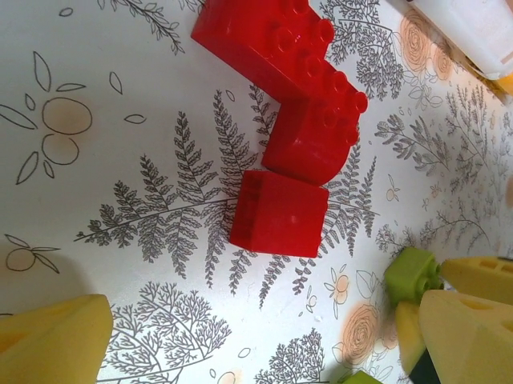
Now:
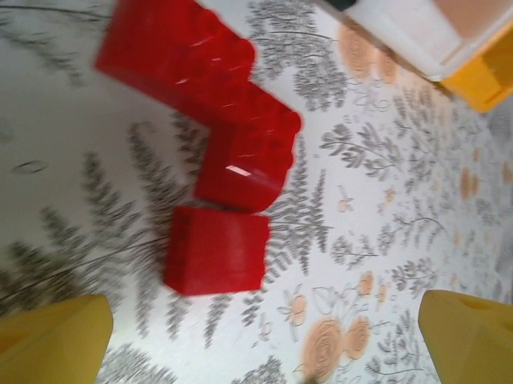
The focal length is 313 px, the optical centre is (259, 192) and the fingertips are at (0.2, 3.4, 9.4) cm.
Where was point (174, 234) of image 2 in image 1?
[242, 196]
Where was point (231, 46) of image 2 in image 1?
[313, 25]
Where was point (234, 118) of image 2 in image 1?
[309, 93]
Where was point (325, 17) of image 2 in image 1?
[388, 9]
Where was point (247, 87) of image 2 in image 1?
[323, 65]
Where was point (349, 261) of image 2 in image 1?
[392, 250]
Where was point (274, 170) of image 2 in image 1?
[339, 146]
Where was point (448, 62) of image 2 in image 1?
[508, 60]
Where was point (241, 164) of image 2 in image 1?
[310, 136]
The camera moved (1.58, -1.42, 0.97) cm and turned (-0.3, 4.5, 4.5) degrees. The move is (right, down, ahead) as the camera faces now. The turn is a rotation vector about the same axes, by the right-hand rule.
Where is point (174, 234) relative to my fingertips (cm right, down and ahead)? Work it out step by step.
Match in image 1: (242, 196)
Lens distortion: small
Corrected for the turn = (242, 196) rotated by (0.3, -4.5, -4.5) degrees = (218, 197)
Disparity in x = 218 - 174 = 44 px
Pixels from centre = 218 - 259 = -41 px
Depth = (focal length * move right - pixels from centre * move ahead) / disparity = (313 * 1.58 - (-41) * 0.97) / 44 = (494.54 - (-39.77)) / 44 = 534.31 / 44 = 12.1 cm
Right of the camera = (x - centre x) * depth / focal length = (174 - 259) * 12.1 / 313 = -3.3 cm
Down from the camera = (y - centre y) * depth / focal length = (234 - 192) * 12.1 / 313 = 1.6 cm
From the fingertips = (right, down, depth) - fingertips = (-3.3, 1.6, 12.1) - (0.2, 3.4, 9.4) = (-3.5, -1.8, 2.7) cm
Would the fingertips close on that exact spot? no
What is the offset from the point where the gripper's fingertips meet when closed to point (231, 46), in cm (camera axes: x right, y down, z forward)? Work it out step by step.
Match in image 1: (313, 25)
Lens distortion: small
Corrected for the turn = (313, 25) rotated by (0.3, -4.5, -4.5) degrees = (275, 22)
Disparity in x = 275 - 231 = 44 px
Pixels from centre = 275 - 259 = 16 px
Depth = (focal length * move right - pixels from centre * move ahead) / disparity = (313 * 1.58 - 16 * 0.97) / 44 = (494.54 - 15.52) / 44 = 479.02 / 44 = 10.9 cm
Right of the camera = (x - centre x) * depth / focal length = (231 - 259) * 10.9 / 313 = -1.0 cm
Down from the camera = (y - centre y) * depth / focal length = (46 - 192) * 10.9 / 313 = -5.1 cm
From the fingertips = (right, down, depth) - fingertips = (-1.0, -5.1, 10.9) - (0.2, 3.4, 9.4) = (-1.2, -8.5, 1.5) cm
Would the fingertips close on that exact spot? no
